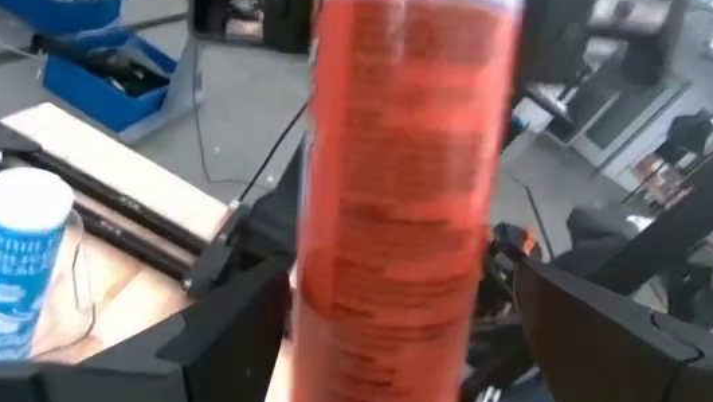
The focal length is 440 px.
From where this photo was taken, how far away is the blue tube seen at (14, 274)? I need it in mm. Roughly 315 mm.
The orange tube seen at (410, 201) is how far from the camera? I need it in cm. Roughly 9.0 cm.
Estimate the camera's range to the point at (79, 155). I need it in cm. Roughly 63.6 cm.
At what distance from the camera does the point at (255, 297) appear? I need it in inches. Roughly 3.3 in.
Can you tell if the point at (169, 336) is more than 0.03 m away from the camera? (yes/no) Yes.
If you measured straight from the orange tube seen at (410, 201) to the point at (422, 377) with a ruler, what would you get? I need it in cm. Roughly 4.3 cm.
